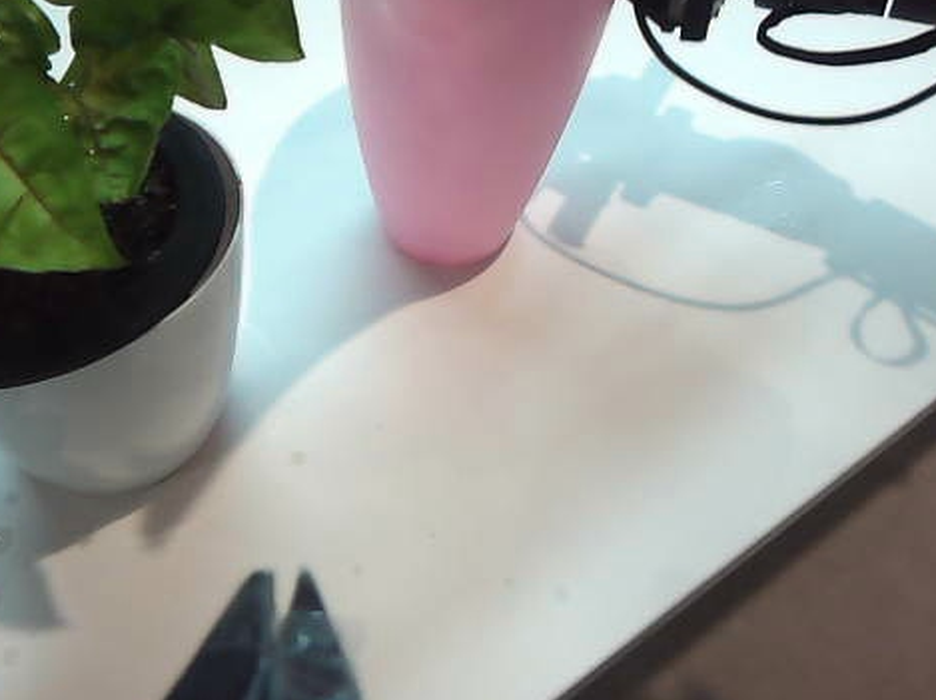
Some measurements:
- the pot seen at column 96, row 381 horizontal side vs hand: left
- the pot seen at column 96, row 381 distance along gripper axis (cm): 16.3
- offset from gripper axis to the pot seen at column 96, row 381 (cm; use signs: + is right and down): -7.9, 9.6
